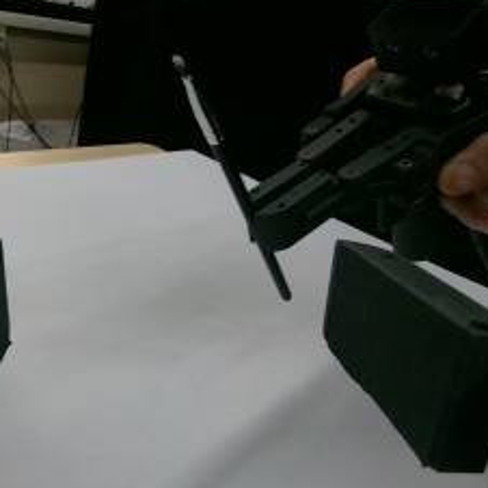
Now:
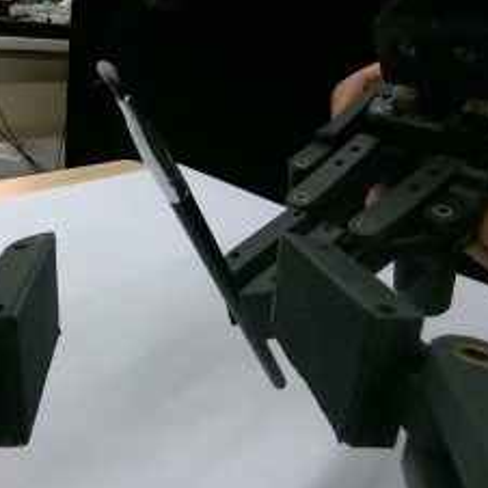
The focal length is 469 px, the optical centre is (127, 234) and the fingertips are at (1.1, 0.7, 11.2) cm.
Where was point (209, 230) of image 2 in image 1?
[236, 170]
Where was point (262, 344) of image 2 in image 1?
[271, 256]
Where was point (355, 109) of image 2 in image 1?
[357, 90]
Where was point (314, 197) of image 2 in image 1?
[316, 154]
